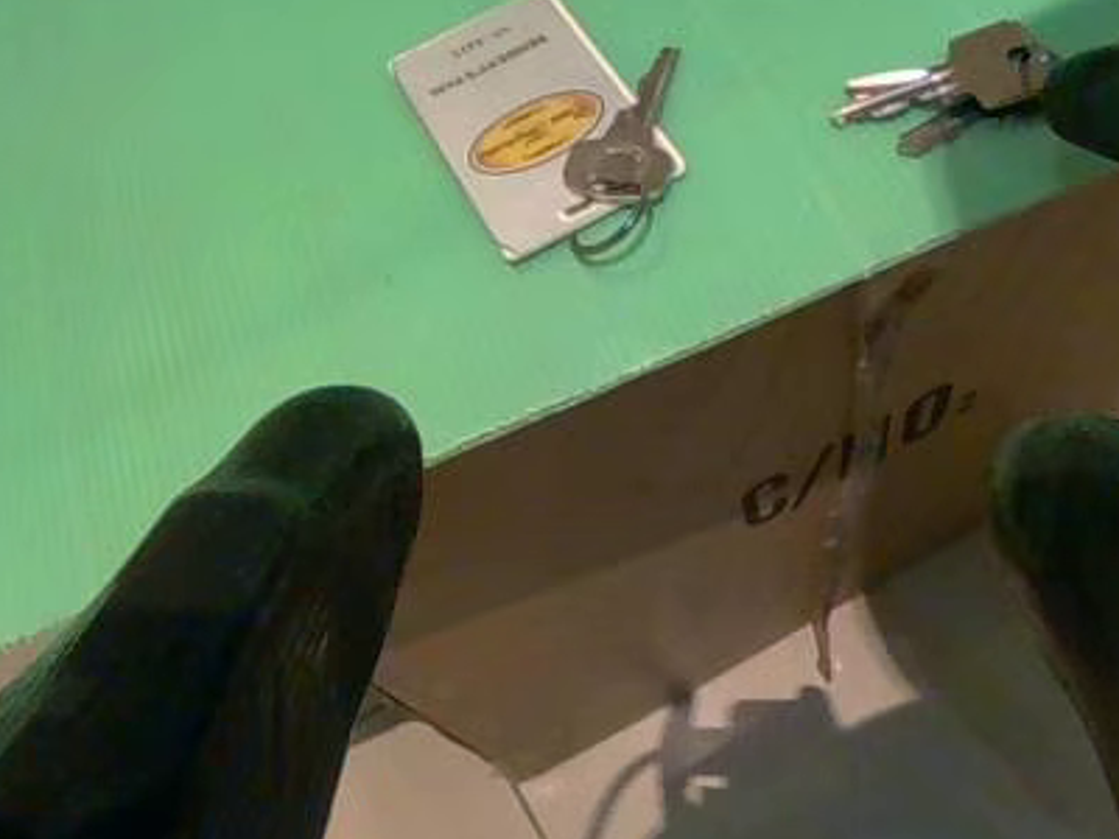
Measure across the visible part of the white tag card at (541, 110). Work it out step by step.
Real span: about 4.6 cm
Edge pixels: (452, 166), (611, 68)
Apparent span = sqrt((611 - 452)^2 + (166 - 68)^2) = 187 px
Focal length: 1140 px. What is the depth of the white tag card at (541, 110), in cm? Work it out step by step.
Distance = focal length * real span / apparent span = 1140 * 4.6 / 187 = 28.0 cm
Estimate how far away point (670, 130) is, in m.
0.264
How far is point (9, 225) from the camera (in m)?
0.286
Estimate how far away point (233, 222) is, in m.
0.273
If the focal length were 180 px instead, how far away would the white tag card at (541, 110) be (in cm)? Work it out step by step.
Distance = focal length * real span / apparent span = 180 * 4.6 / 187 = 4.4 cm
